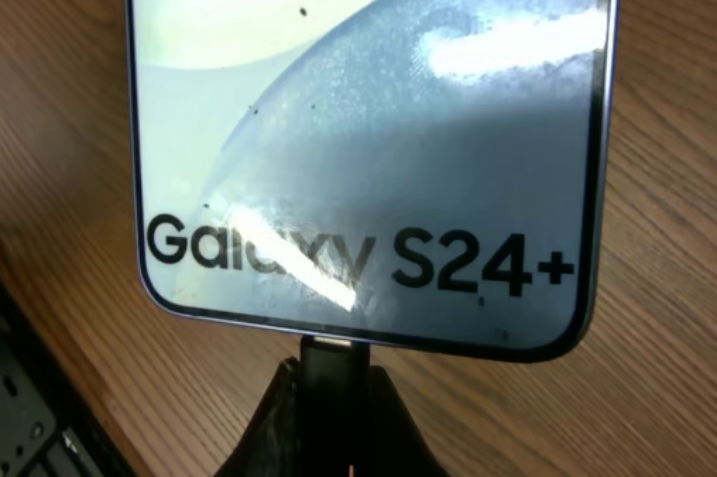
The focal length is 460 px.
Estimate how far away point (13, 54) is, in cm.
36.2
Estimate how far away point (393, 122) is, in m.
0.067
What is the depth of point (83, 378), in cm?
31.2
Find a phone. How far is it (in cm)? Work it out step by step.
Location: (371, 102)
Opposite edges: (134, 165), (604, 165)
Apparent span = 604 - 134 = 470 px
Actual span ≈ 7.4 cm
Distance from the camera = focal length · actual span / apparent span = 460 · 7.4 / 470 = 7.2 cm
